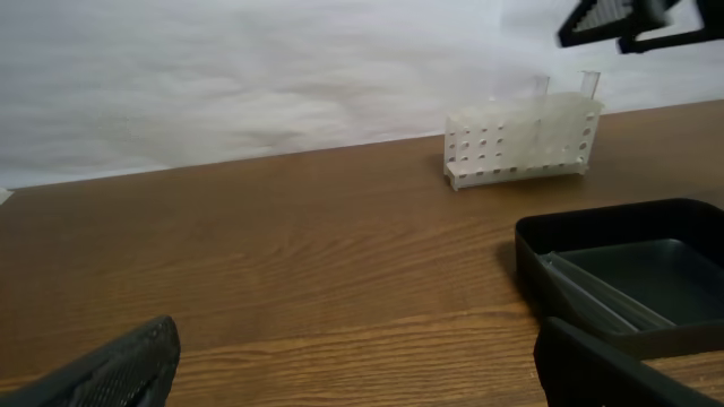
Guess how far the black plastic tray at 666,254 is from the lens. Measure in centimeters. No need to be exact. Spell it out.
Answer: thirty-four centimetres
